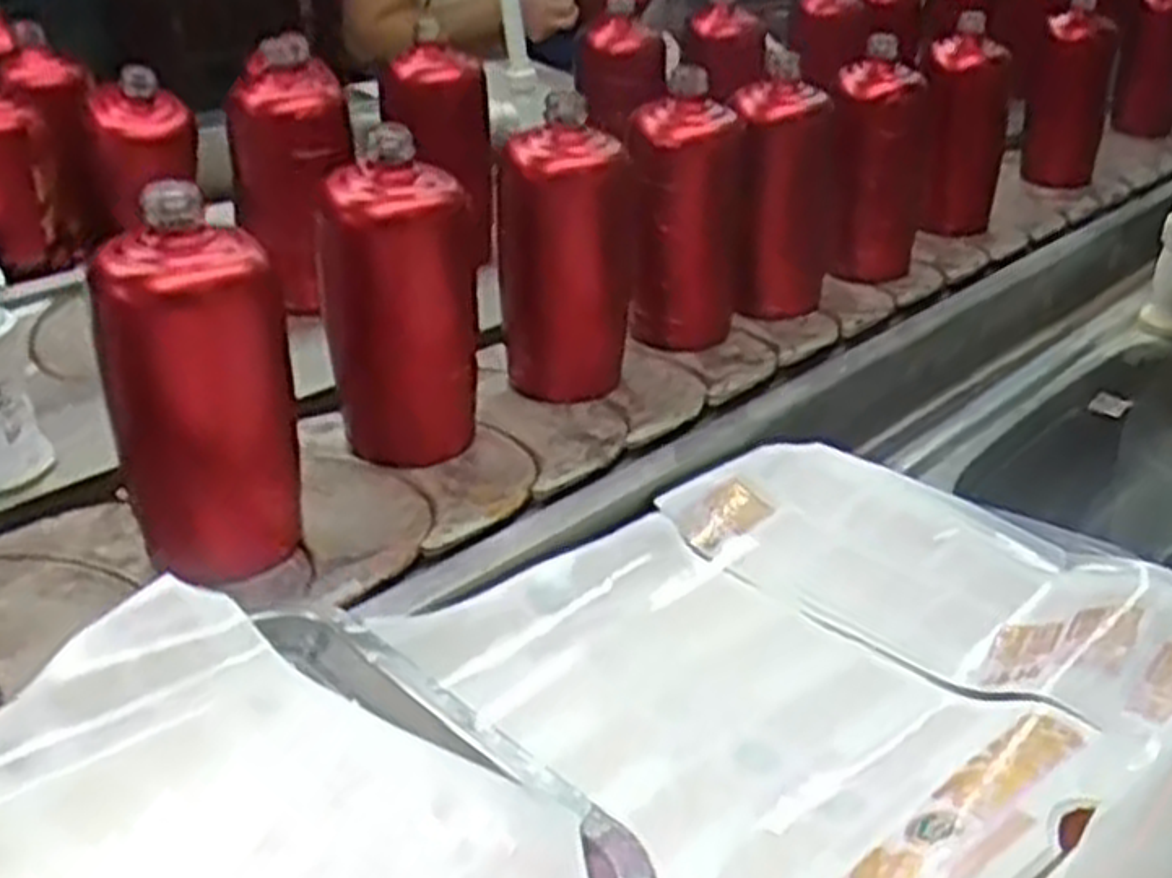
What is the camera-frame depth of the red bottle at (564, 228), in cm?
80.7
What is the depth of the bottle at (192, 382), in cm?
59.8
